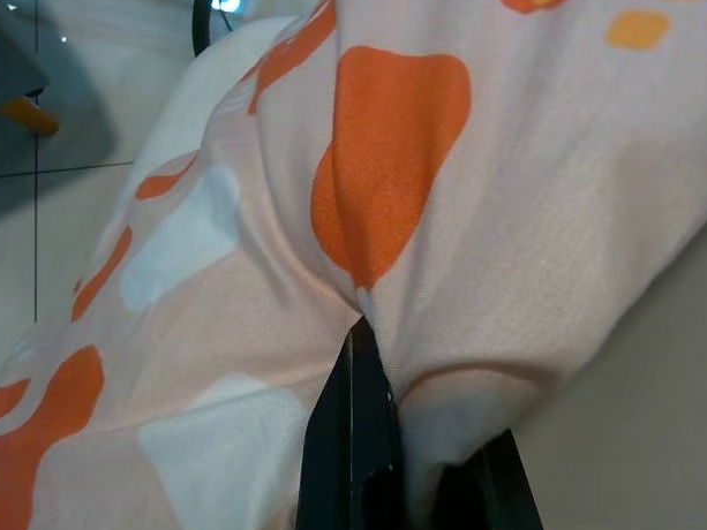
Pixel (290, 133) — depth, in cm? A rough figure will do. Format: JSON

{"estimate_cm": 13}

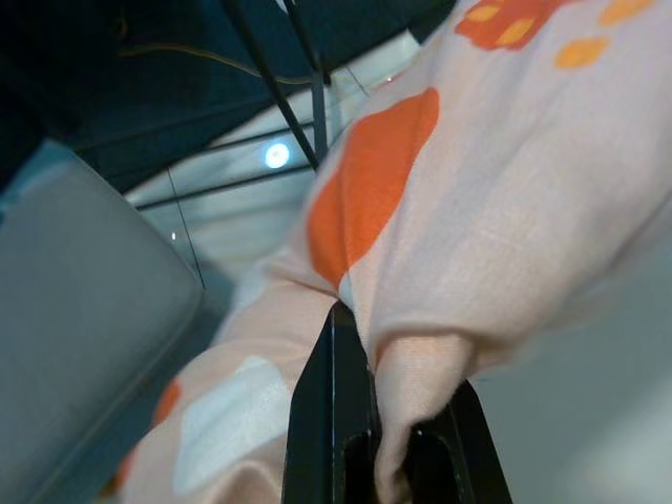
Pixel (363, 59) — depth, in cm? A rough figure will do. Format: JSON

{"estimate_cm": 106}

